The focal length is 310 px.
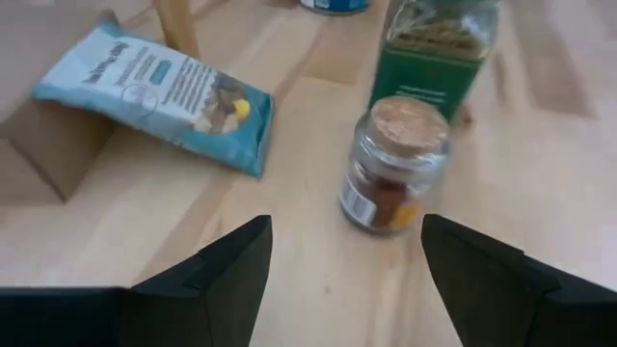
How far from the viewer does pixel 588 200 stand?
0.199m

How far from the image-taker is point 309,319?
132 millimetres

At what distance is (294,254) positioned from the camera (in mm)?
151

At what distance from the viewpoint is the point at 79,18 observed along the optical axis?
175 mm

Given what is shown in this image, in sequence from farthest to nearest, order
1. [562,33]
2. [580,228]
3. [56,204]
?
1. [562,33]
2. [580,228]
3. [56,204]

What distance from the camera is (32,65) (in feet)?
0.465

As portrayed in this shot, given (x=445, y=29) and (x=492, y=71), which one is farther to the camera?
(x=492, y=71)

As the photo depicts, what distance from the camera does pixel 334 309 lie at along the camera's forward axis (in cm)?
13.5

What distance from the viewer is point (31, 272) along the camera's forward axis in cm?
12.2

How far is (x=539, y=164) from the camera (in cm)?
21.8

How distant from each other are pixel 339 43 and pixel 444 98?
0.642 feet

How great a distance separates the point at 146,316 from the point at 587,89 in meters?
0.404

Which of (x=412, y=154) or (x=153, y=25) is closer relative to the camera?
(x=412, y=154)

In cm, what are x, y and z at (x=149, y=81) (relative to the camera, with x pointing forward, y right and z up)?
(15.6, -8.1, 4.8)

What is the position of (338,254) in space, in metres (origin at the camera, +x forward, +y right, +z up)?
(0.154, 0.013, -0.038)

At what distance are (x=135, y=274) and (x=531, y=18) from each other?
526 millimetres

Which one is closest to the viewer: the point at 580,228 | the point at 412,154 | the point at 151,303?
the point at 151,303

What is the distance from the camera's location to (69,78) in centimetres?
14.0

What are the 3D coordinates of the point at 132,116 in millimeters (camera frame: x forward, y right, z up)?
(148, -85, 29)

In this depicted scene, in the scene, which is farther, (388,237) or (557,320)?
(388,237)

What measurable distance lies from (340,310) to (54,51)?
7.25 inches

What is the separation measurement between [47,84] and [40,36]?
1.85 inches

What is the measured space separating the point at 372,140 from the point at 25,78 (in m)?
0.153
